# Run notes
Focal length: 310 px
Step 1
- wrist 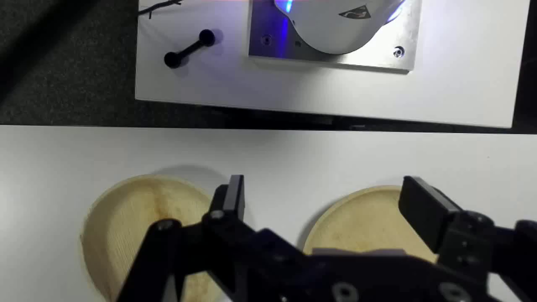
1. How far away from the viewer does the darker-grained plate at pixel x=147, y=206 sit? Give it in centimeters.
50.2 cm
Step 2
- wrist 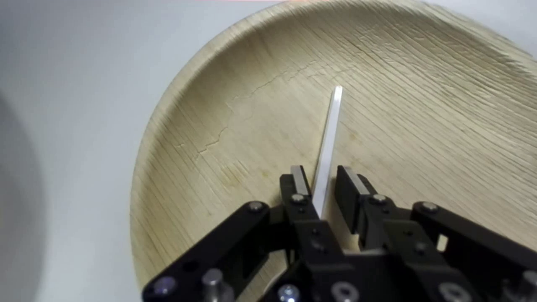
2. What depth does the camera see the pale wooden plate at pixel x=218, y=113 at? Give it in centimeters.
17.7 cm
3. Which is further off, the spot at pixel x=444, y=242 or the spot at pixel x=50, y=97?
The spot at pixel x=50, y=97
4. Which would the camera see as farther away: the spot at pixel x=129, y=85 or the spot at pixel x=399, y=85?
The spot at pixel x=129, y=85
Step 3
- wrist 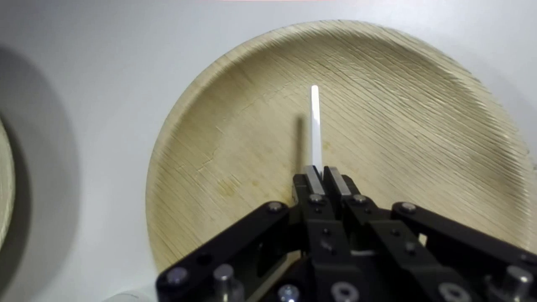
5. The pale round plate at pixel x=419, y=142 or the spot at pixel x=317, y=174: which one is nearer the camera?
The spot at pixel x=317, y=174
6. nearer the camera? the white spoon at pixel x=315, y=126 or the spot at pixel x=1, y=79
The white spoon at pixel x=315, y=126
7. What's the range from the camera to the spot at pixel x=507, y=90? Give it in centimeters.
21.1 cm
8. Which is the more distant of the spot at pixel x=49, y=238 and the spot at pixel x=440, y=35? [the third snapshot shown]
The spot at pixel x=49, y=238
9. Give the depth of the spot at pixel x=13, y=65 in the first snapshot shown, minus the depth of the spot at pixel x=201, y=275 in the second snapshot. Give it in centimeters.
127.4 cm
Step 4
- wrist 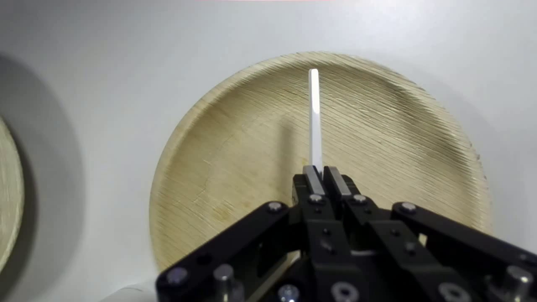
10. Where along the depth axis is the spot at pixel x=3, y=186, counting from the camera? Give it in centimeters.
27.7 cm
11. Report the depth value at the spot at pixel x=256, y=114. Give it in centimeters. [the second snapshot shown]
18.4 cm
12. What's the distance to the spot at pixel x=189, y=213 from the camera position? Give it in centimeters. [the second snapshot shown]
17.6 cm
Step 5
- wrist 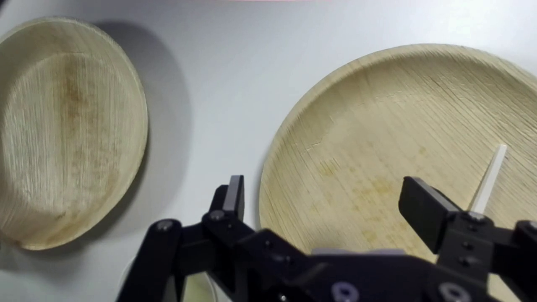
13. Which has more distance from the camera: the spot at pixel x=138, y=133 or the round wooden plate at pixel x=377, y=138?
The spot at pixel x=138, y=133
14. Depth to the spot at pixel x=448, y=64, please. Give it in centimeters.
23.8 cm
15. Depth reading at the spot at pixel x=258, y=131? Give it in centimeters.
29.2 cm
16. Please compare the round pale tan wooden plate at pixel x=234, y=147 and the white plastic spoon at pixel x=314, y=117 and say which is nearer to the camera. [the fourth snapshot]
The white plastic spoon
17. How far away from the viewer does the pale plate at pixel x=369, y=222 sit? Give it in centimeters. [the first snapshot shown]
49.0 cm
